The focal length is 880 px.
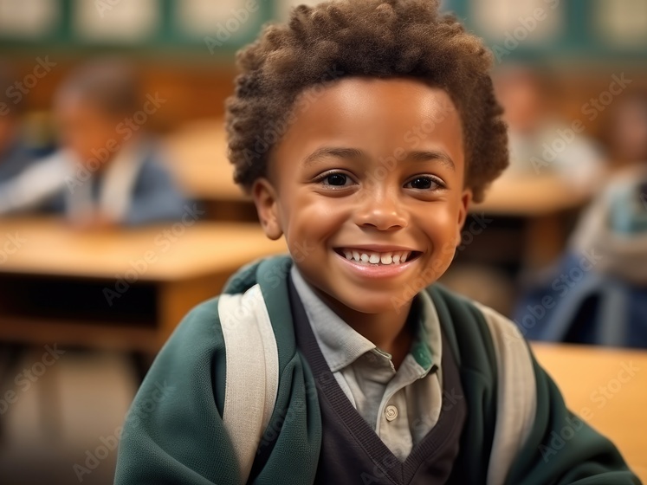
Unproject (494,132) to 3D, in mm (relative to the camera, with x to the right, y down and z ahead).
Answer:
(221, -141, 1129)

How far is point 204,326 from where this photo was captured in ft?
3.28

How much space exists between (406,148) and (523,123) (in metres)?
4.00

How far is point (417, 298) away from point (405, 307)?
5 centimetres

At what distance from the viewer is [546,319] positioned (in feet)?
8.79

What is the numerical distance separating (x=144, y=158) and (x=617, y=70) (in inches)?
145

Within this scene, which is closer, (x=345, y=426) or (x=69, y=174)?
(x=345, y=426)

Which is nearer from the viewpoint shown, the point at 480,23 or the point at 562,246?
the point at 562,246

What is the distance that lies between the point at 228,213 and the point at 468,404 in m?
3.29

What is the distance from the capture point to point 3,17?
673 centimetres

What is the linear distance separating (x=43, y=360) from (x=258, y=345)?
7.88 feet

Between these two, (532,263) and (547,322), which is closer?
(547,322)

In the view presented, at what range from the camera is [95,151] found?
338 cm

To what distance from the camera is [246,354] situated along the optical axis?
3.21 ft

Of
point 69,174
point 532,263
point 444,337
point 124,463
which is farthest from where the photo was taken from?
point 532,263

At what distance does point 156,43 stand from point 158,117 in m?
0.68

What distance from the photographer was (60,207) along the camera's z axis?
3.42m

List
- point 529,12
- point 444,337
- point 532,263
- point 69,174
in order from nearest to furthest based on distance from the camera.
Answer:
1. point 444,337
2. point 69,174
3. point 532,263
4. point 529,12

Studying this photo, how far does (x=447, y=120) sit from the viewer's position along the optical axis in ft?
3.30

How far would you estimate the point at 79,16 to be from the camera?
266 inches

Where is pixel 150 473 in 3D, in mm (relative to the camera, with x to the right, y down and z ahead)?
(-176, 235, 900)

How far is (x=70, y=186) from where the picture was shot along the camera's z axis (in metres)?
3.34

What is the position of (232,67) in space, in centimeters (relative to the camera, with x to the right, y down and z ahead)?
(-67, -129, 655)
